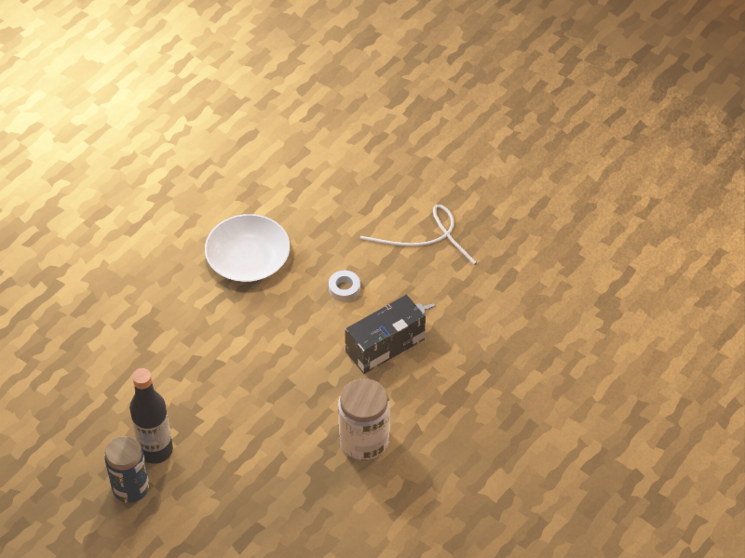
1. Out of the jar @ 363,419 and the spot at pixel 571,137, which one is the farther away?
the spot at pixel 571,137
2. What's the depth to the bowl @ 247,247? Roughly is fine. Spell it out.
three hundred thirty centimetres
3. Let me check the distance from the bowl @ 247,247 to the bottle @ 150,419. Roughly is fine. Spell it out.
fifty-one centimetres
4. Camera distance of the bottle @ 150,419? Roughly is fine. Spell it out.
two hundred ninety-one centimetres
